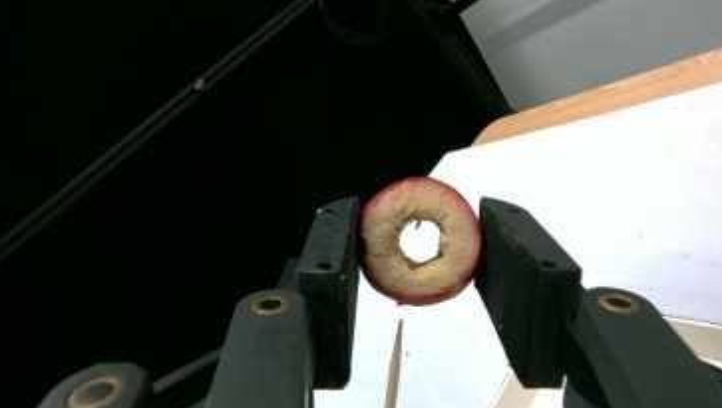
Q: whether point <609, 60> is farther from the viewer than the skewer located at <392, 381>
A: yes
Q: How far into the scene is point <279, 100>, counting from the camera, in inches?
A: around 48.8 in
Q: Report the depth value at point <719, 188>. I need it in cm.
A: around 24.6 cm
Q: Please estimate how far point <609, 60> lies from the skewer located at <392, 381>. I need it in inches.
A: around 56.1 in
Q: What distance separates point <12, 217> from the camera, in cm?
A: around 99.7 cm
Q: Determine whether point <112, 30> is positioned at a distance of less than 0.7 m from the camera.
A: no
